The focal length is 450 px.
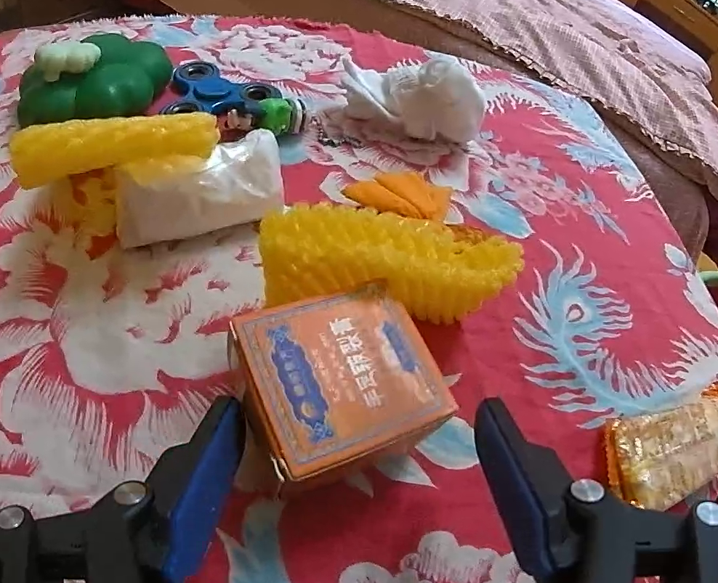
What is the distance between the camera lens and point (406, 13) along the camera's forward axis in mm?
717

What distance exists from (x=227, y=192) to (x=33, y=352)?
97 mm

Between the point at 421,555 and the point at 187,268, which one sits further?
the point at 187,268

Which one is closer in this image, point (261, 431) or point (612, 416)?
point (261, 431)

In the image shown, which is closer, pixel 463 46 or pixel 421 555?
pixel 421 555

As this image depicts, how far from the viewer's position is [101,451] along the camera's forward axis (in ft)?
0.396

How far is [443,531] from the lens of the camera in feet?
0.436

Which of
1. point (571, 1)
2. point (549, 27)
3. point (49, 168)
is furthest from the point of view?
point (571, 1)

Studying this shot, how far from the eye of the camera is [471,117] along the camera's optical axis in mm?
232

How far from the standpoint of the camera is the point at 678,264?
0.262 metres

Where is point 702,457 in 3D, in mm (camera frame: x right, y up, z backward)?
(153, -74, -146)

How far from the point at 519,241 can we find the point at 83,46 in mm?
258

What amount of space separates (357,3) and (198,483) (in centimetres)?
90.4

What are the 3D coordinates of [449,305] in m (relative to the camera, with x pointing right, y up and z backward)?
(0.031, -0.005, -0.150)

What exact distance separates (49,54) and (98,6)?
5.134 ft

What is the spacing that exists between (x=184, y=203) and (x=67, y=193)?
7.3cm

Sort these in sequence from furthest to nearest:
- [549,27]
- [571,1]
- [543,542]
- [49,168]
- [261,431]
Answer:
[571,1], [549,27], [49,168], [261,431], [543,542]

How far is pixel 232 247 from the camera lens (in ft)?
0.586

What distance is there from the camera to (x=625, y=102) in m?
0.617

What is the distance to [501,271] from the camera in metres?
0.135

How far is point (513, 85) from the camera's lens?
1.147 ft

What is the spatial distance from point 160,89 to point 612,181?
32.0cm

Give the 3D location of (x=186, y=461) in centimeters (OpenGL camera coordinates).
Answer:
(-3.7, -3.6, -8.6)
